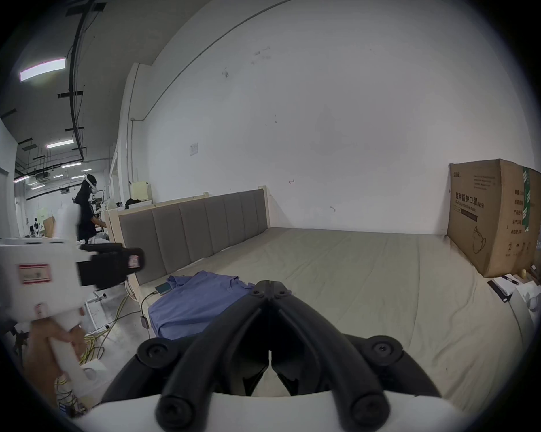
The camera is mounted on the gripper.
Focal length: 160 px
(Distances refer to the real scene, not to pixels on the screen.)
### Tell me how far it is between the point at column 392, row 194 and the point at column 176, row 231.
~135.8 cm

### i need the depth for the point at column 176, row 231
~76.7 cm

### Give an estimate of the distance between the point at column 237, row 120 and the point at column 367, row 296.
~176.2 cm

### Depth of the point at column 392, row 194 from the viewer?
~91.9 cm

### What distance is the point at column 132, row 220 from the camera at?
~57.1 cm

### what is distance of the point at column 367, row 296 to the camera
~44.4 cm

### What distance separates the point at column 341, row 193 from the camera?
~112.8 cm

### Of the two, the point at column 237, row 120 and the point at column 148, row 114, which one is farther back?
The point at column 148, row 114

